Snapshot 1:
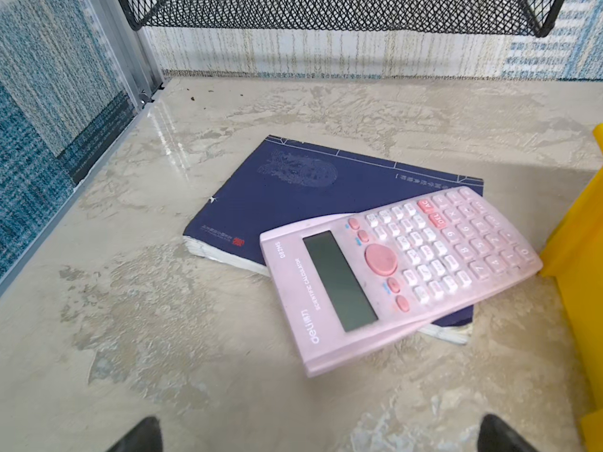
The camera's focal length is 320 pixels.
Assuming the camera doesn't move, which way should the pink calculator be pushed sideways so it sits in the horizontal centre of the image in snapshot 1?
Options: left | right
left
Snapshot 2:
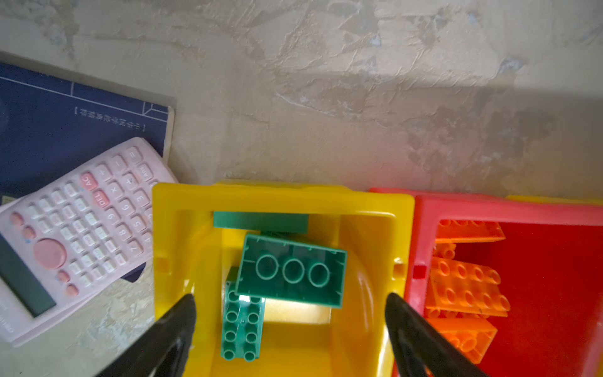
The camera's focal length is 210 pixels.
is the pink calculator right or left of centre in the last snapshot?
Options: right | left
left
